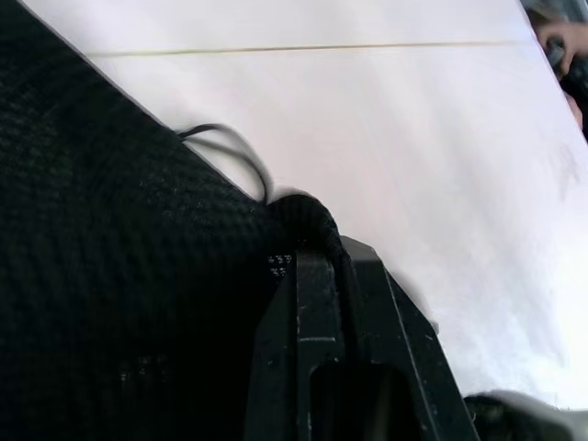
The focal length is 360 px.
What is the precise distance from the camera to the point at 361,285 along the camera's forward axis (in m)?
0.07

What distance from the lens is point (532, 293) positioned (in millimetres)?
310

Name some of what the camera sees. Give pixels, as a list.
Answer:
- black drawstring pouch (119, 275)

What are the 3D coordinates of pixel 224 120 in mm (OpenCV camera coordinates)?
(-34, -49, 174)

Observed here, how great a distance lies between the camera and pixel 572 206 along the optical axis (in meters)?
0.43

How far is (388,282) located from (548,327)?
327 mm

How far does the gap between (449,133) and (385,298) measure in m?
0.28

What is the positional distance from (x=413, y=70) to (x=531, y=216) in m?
0.19

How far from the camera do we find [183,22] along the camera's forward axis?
179 mm

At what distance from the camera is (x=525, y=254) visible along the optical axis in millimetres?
322

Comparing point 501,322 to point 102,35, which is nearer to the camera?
point 102,35

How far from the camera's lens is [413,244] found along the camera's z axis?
0.23 m

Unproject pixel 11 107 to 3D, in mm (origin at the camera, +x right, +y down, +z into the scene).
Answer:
(-75, -30, 94)

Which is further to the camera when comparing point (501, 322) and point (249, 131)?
point (501, 322)

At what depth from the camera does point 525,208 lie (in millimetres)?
350

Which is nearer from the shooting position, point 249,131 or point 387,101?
point 249,131

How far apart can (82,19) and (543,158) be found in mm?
463

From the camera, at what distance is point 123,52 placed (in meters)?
0.15
